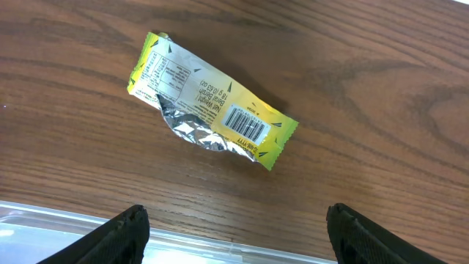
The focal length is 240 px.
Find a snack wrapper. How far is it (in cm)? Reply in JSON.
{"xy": [209, 110], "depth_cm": 16.8}
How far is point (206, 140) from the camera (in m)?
0.169
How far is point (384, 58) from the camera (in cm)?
20.7
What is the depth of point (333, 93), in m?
0.203
